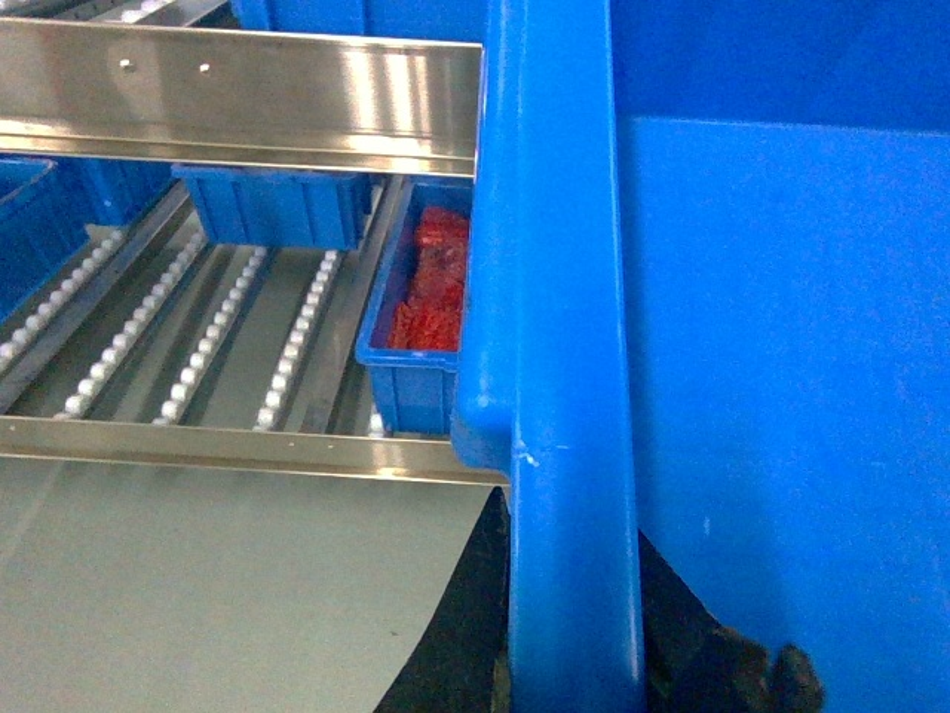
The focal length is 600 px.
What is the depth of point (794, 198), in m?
0.274
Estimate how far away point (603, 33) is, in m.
0.097
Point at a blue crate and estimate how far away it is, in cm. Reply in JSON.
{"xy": [40, 233], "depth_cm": 102.7}
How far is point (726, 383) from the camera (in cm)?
24.6
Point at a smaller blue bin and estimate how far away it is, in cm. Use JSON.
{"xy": [248, 207], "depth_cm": 109.6}
